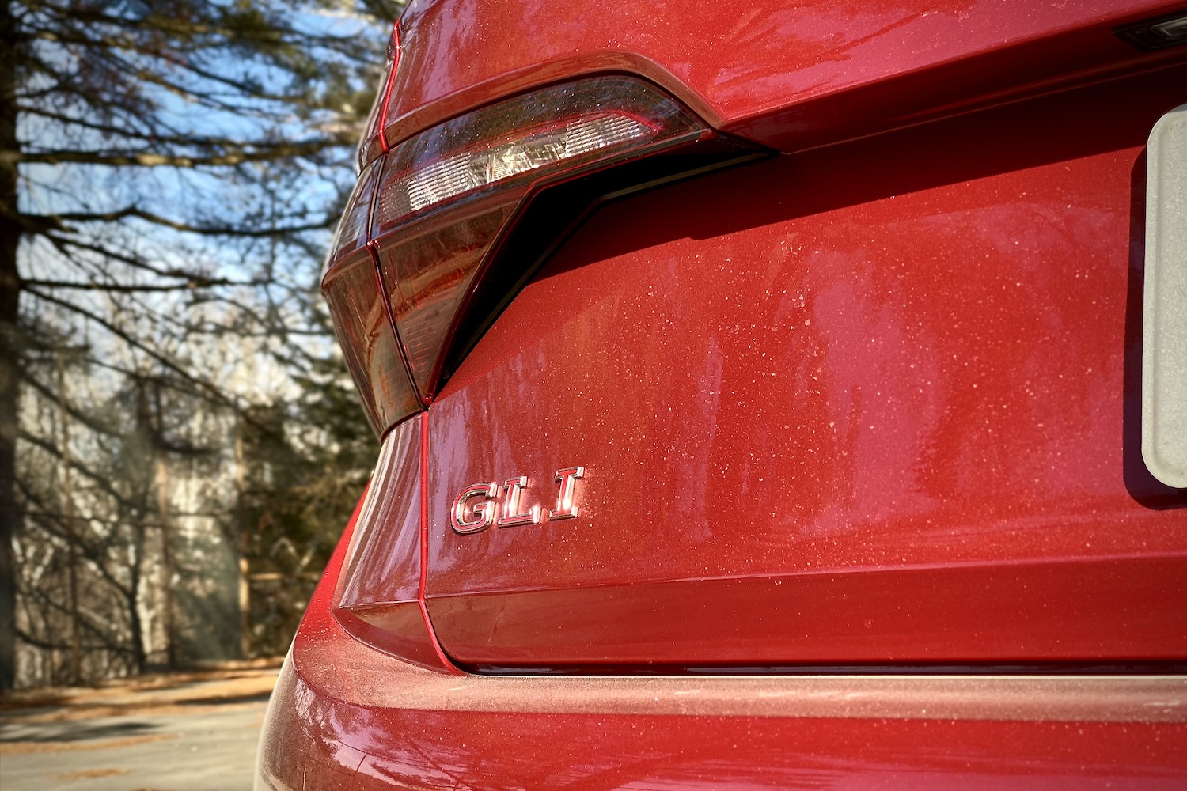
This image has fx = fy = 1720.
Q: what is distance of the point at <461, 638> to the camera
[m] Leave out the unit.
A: 1.27
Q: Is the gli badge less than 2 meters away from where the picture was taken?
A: yes
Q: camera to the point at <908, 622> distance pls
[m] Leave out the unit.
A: 1.08
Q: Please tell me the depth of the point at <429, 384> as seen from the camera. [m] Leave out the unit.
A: 1.34
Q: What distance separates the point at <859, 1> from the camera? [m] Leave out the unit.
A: 1.09
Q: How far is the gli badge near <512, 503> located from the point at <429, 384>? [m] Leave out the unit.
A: 0.14
